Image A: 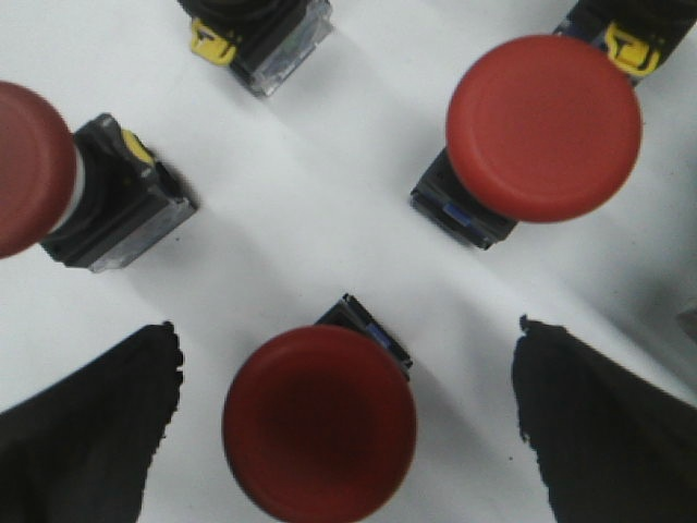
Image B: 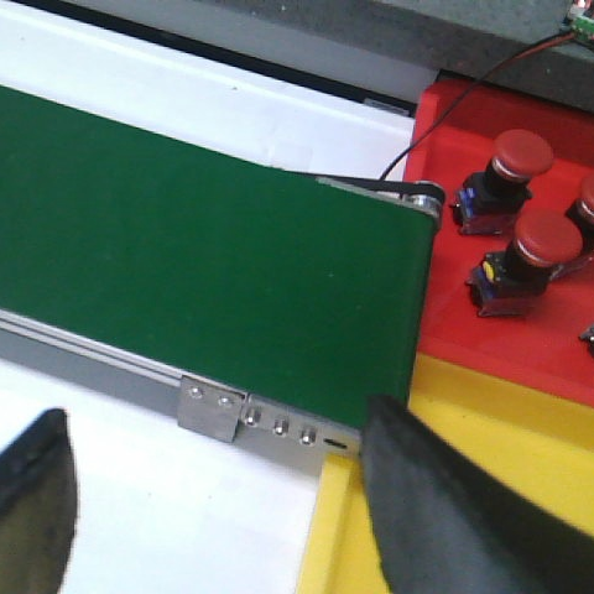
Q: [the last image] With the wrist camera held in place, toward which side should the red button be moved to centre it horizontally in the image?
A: left
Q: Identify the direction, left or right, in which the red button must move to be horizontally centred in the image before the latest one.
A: left
